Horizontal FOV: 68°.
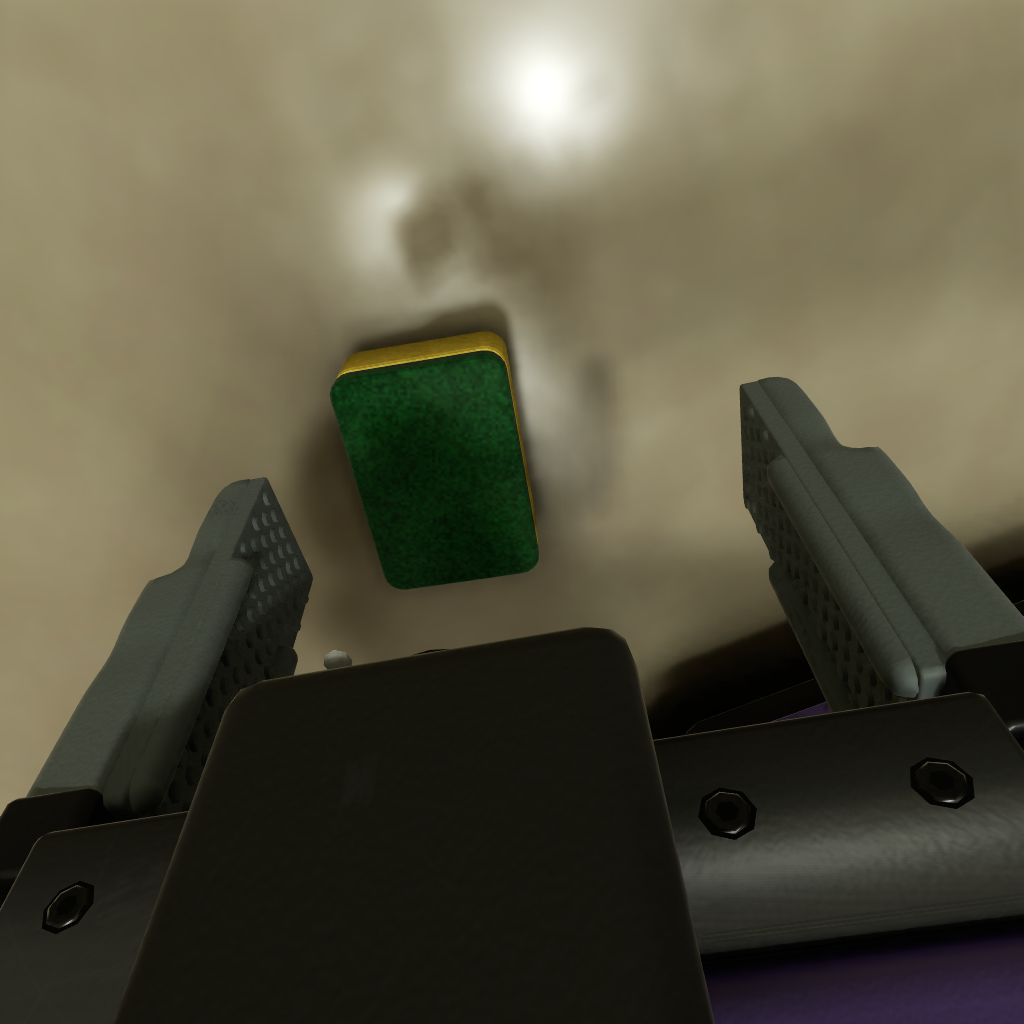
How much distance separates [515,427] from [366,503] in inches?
2.60

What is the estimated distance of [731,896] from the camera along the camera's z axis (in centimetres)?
5.9

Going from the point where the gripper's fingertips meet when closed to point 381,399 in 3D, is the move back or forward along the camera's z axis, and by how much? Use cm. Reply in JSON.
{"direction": "forward", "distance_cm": 11.6}

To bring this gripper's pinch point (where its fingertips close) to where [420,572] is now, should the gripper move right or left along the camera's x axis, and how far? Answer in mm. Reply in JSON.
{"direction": "left", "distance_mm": 37}

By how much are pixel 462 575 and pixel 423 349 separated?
0.09 metres

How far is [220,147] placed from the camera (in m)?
0.26

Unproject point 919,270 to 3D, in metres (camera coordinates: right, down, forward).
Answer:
(0.153, -0.091, 0.285)

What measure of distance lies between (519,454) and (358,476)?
6.2 cm

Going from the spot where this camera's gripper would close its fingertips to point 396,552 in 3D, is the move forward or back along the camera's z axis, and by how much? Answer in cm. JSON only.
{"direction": "forward", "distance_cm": 14.9}

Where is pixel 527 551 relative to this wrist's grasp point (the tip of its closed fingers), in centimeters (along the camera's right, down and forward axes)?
(0.7, 2.1, 15.0)

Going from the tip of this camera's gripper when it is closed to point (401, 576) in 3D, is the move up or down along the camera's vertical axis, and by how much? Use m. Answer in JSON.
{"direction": "down", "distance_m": 0.032}

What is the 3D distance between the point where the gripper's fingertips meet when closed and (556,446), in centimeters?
16.5

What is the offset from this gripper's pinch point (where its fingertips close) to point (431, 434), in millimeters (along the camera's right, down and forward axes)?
(-29, -24, 123)

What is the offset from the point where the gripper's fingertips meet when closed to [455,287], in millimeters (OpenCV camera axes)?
(-21, -79, 128)

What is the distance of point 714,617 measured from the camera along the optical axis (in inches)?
14.46

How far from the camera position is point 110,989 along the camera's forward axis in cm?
6.4

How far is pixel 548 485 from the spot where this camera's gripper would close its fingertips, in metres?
0.17

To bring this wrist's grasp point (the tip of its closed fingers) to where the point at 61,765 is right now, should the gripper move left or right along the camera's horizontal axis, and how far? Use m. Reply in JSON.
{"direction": "left", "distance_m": 0.058}

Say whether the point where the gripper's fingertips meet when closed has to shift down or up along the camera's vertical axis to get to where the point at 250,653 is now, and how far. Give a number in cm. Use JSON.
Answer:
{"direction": "down", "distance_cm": 3.0}

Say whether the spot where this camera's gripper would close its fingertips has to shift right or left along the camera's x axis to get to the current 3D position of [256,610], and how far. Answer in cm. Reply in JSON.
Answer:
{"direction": "left", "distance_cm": 4.6}
